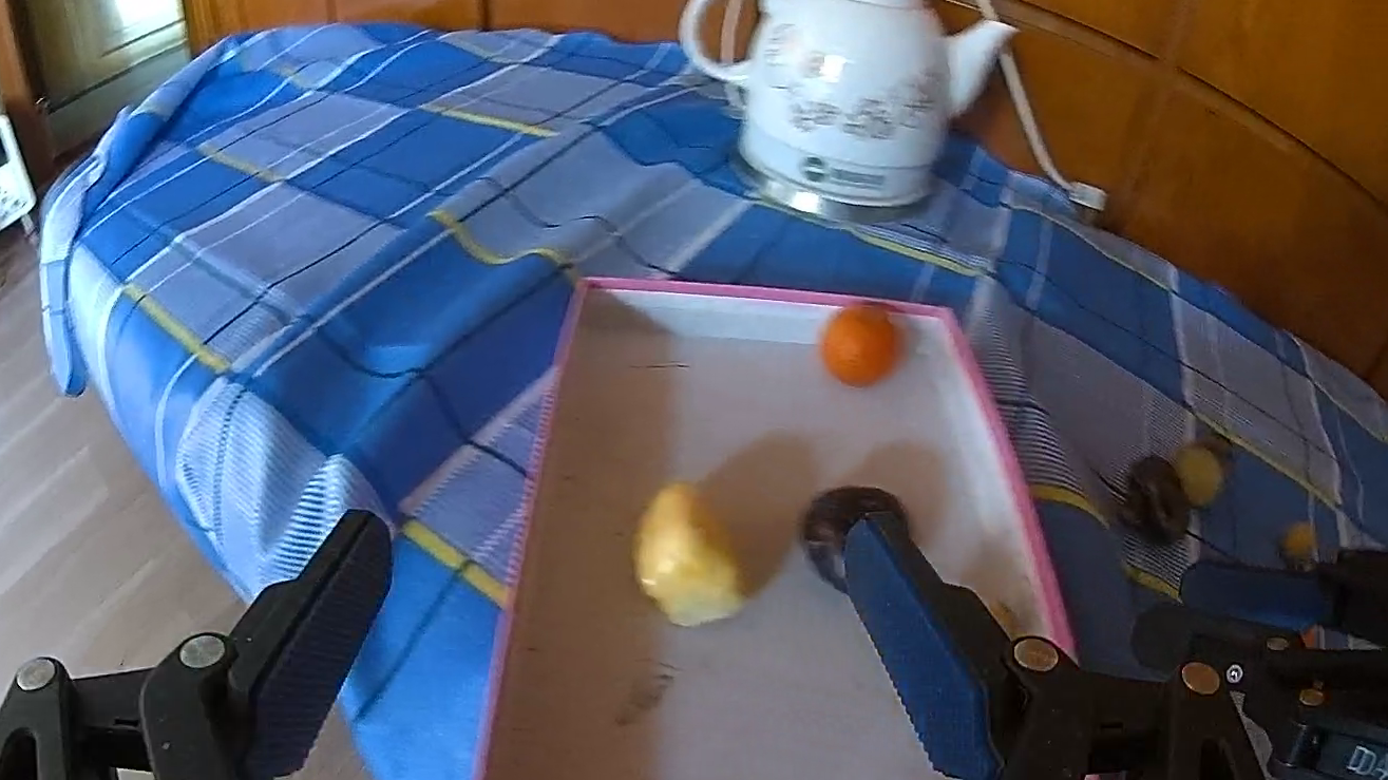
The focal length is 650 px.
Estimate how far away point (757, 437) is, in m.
0.28
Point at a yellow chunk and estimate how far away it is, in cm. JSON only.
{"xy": [683, 556], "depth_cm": 20.1}
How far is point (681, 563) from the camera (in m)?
0.20
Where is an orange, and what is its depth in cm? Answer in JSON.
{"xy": [859, 341], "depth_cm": 28.4}
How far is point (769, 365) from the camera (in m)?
0.31
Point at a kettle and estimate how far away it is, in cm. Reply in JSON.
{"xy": [853, 79], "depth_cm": 37.0}
